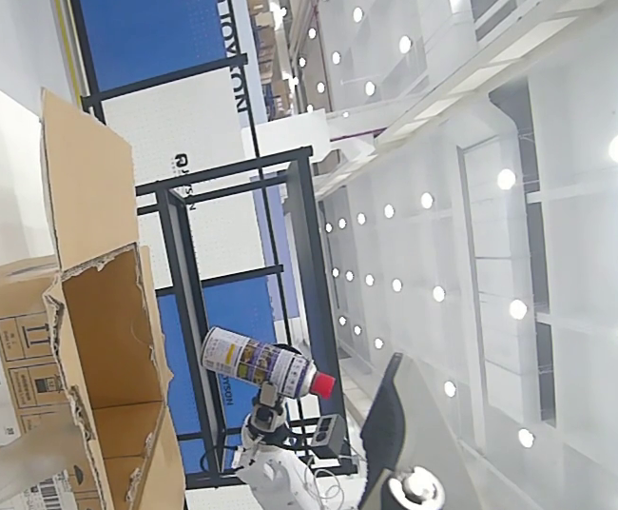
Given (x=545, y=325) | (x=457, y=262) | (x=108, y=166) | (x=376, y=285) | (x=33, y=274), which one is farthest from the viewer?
(x=376, y=285)

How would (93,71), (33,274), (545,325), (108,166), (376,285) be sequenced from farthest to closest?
1. (376,285)
2. (545,325)
3. (93,71)
4. (108,166)
5. (33,274)

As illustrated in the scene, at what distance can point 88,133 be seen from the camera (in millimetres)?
372

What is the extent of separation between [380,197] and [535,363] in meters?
2.701

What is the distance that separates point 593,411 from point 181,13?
4.596m

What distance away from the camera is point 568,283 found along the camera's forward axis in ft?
15.215

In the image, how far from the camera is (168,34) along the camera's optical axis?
3.205m

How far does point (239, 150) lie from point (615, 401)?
3.666 metres

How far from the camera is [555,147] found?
15.313 feet

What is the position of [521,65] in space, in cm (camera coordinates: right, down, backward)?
(181.5, -163.8, -491.7)

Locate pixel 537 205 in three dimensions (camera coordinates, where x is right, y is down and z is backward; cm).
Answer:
(199.7, -40.3, -488.0)

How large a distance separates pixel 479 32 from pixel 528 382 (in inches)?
129.05

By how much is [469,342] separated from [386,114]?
257.3 centimetres

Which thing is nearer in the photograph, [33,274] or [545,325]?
[33,274]

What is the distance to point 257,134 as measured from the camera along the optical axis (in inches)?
133.60

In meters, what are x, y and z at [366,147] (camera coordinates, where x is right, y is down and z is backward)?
(0.594, -1.168, -5.684)

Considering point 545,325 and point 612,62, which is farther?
point 545,325

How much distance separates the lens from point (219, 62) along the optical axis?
3267 millimetres

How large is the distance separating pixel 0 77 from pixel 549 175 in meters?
4.404

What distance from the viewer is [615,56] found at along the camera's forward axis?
418.8cm

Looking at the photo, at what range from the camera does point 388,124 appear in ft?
17.782

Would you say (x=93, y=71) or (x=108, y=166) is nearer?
(x=108, y=166)

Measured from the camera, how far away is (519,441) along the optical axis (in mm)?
5077
